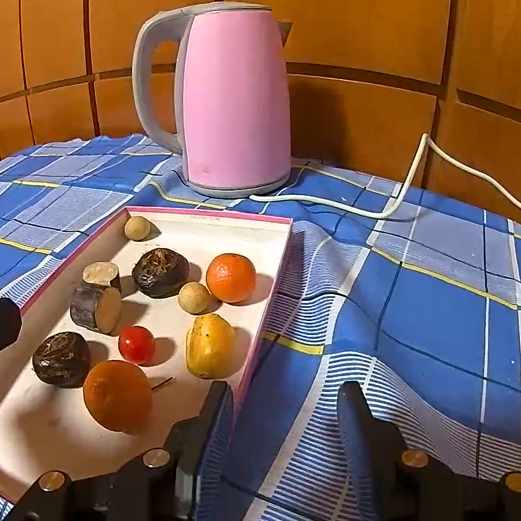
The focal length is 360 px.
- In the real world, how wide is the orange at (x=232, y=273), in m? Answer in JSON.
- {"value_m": 0.038}
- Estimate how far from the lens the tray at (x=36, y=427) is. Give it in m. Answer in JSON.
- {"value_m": 0.181}
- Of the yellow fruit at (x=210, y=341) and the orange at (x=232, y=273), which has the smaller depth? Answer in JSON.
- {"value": "yellow fruit"}
